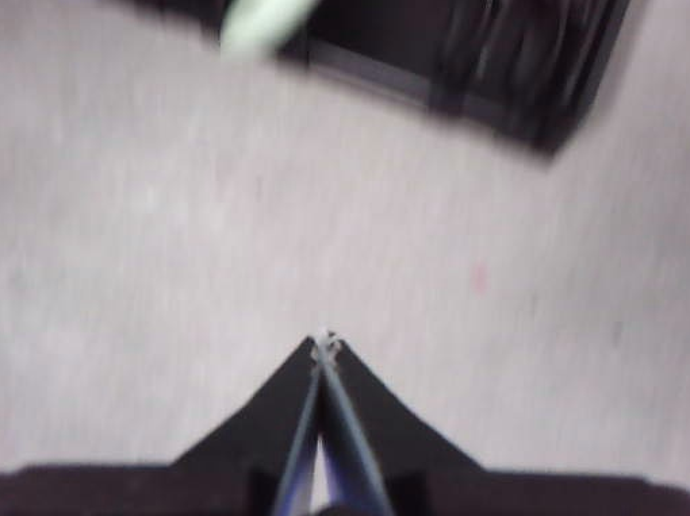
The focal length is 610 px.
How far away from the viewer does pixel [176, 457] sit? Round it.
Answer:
39 centimeters
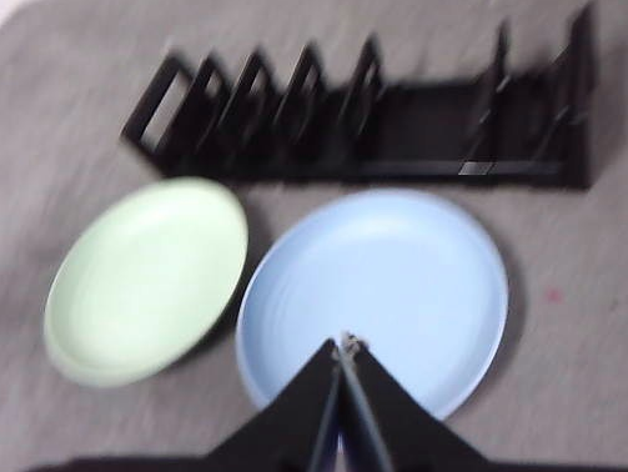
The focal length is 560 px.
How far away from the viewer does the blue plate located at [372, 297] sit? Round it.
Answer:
43 centimeters
